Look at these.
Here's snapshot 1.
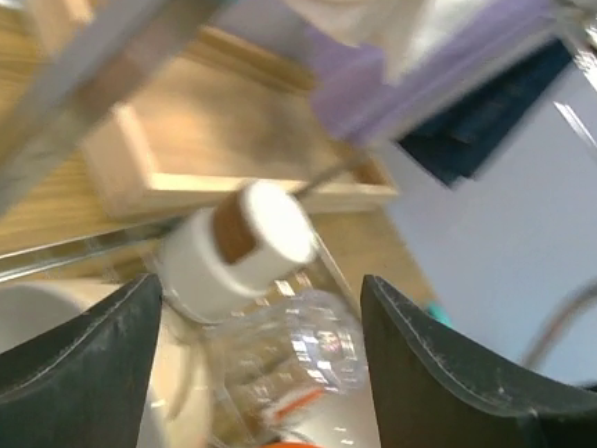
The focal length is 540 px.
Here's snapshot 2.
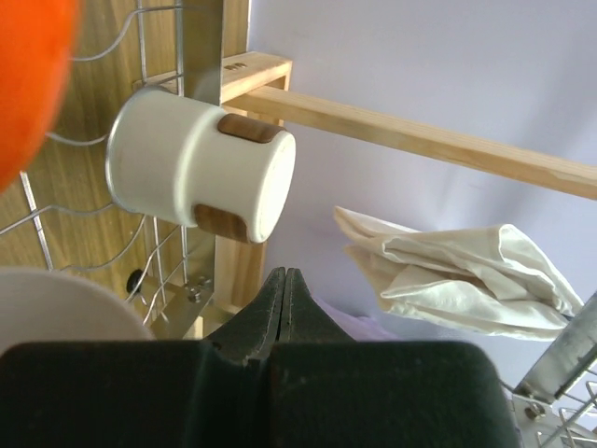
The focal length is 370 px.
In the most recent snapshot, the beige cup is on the left.
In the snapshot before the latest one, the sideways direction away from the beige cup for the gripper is right.
